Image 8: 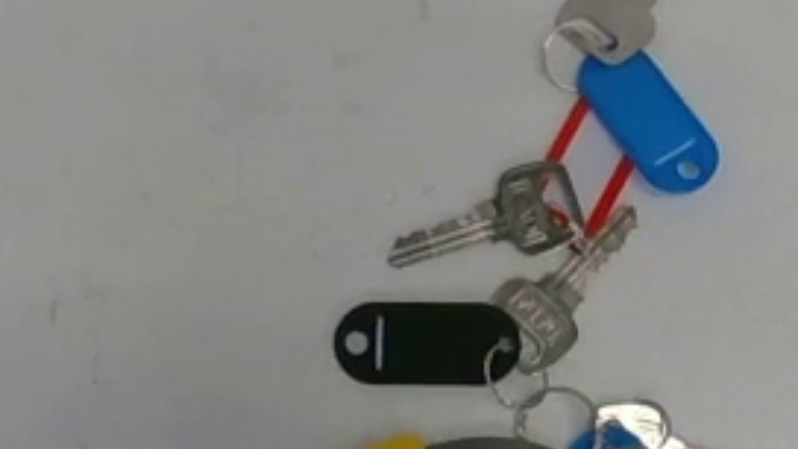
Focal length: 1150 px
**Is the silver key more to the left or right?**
right

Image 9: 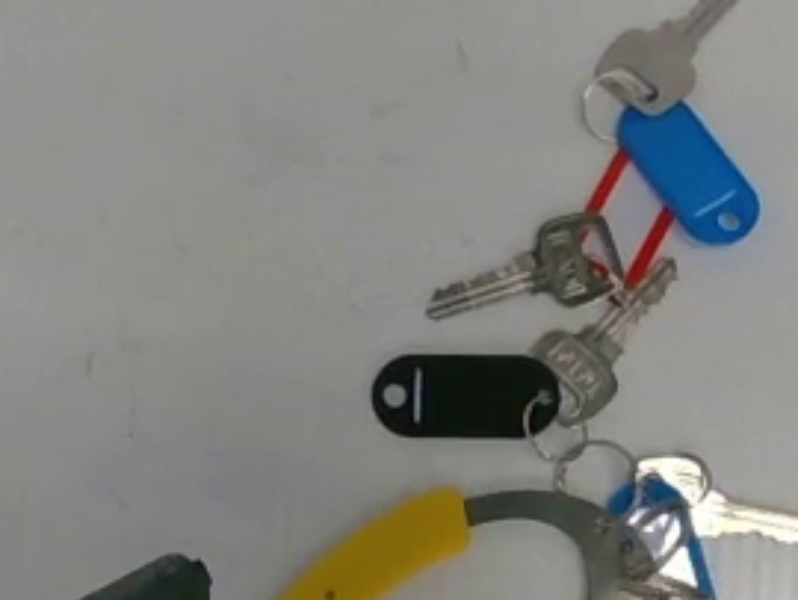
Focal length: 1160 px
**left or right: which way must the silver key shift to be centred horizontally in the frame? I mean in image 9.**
left

